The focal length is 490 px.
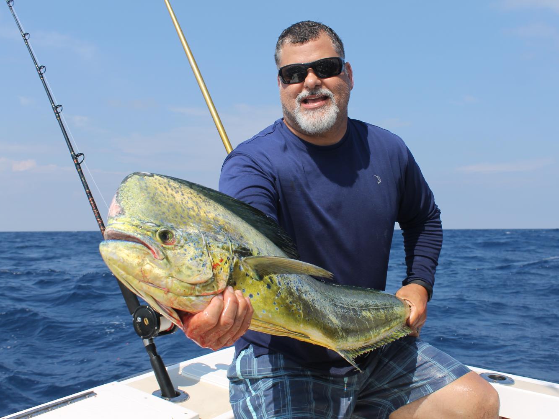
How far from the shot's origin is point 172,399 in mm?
3215

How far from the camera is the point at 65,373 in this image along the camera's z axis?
6.58 meters

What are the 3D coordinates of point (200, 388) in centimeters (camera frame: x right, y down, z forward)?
(-55, 125, 345)

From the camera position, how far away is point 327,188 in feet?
7.77

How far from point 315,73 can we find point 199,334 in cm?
152

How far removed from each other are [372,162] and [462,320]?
341 inches

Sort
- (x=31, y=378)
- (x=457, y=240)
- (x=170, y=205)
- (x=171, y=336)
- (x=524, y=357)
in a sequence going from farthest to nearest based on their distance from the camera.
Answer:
(x=457, y=240) → (x=171, y=336) → (x=524, y=357) → (x=31, y=378) → (x=170, y=205)

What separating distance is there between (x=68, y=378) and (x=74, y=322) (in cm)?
354

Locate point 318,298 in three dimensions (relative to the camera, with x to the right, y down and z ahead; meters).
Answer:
(0.14, 0.31, 1.69)

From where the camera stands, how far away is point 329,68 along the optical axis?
2454 millimetres

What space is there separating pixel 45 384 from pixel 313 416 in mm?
5192

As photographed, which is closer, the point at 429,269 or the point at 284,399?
the point at 284,399

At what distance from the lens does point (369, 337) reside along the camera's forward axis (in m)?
2.02

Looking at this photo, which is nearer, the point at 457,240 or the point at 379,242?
the point at 379,242

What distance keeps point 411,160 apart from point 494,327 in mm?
7802

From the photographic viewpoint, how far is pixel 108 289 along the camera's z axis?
551 inches

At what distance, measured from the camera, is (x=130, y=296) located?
330 cm

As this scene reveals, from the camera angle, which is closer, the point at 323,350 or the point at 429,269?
the point at 323,350

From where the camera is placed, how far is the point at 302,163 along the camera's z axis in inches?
93.3

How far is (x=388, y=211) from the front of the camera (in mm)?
2533

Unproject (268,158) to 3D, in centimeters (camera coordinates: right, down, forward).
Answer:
(-5, -23, 228)

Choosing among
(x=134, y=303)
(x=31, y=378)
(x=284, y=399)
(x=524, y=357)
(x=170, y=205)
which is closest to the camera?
(x=170, y=205)

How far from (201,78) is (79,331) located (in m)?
6.77
